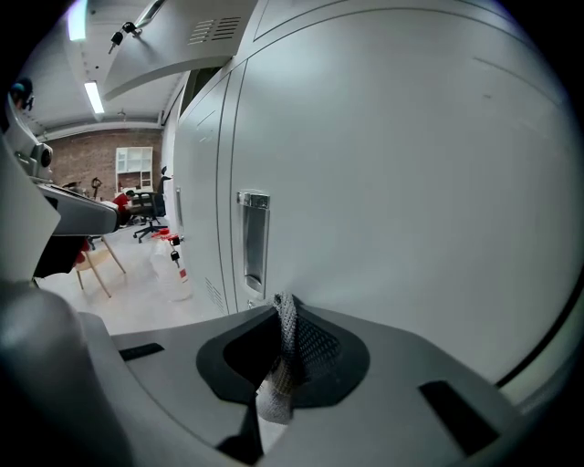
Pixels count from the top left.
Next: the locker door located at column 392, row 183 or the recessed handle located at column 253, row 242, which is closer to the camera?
locker door
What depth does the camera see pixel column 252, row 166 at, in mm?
101
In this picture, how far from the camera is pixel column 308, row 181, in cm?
7.7
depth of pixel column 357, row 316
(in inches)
3.0
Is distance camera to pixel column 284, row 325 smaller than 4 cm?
nope
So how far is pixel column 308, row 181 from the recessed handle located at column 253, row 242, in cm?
7.2
